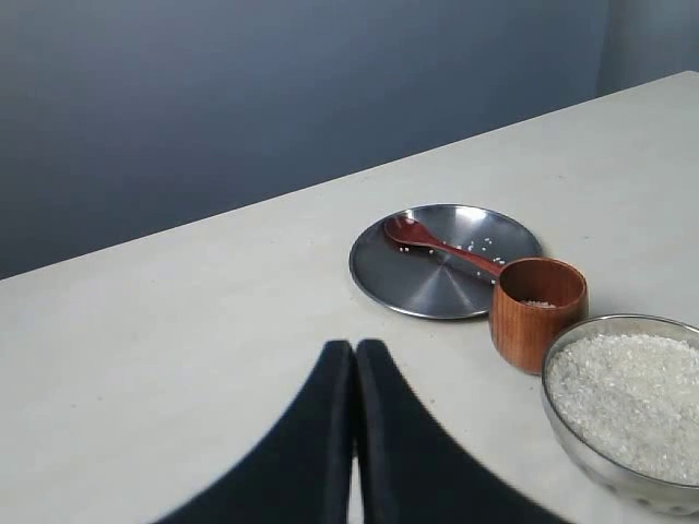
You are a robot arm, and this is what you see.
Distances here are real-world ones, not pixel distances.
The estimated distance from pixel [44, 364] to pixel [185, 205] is 17 in.
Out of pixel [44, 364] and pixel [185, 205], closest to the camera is pixel [44, 364].
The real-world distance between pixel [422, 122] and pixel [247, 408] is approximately 29 in.
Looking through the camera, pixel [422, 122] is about 41 in away.
